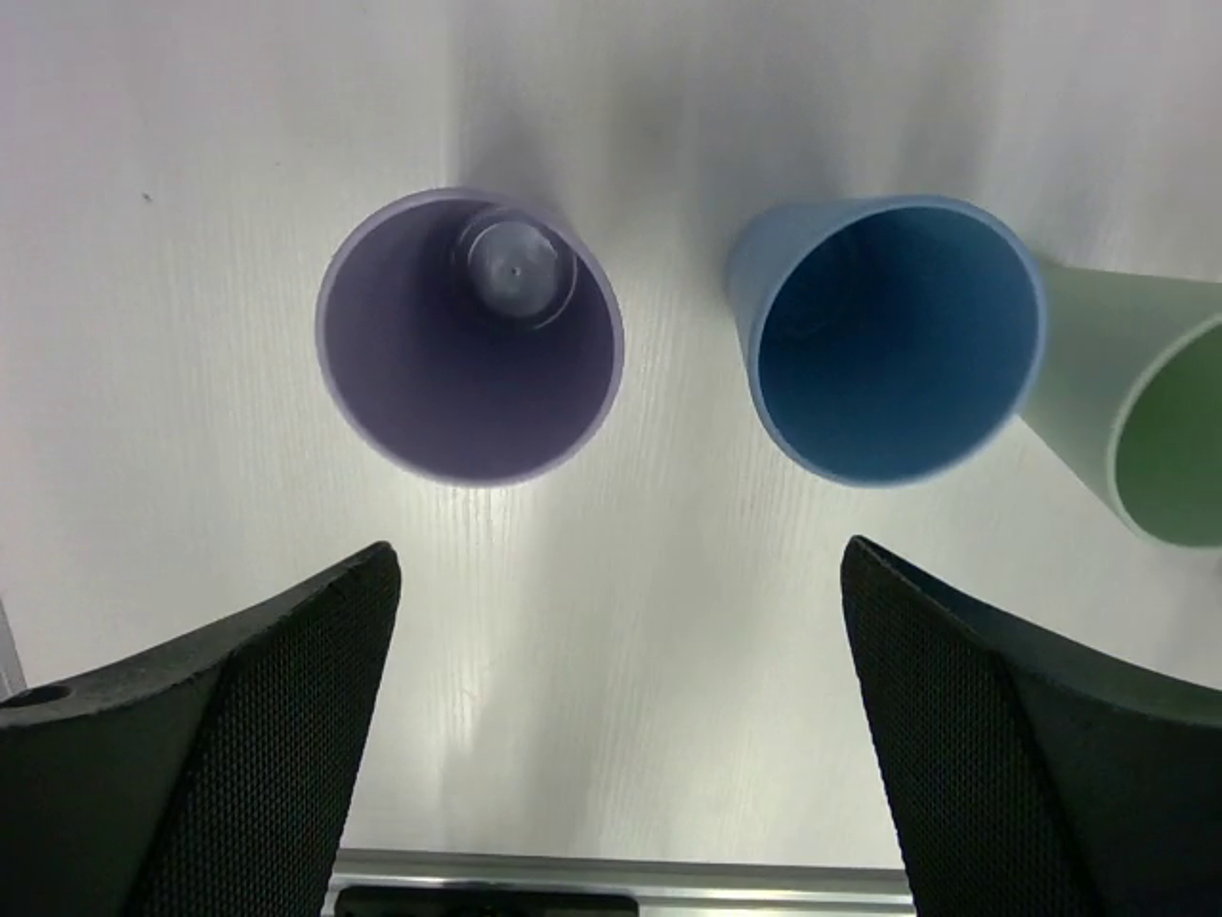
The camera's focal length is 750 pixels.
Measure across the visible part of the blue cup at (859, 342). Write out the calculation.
Physical size ≈ 8.8 cm
Edges: (744, 353), (1044, 326)
Size in pixels = √((1044 - 744)² + (353 - 326)²) = 301 px
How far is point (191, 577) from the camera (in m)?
0.389
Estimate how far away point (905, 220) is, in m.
0.252
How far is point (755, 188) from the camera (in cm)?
31.8
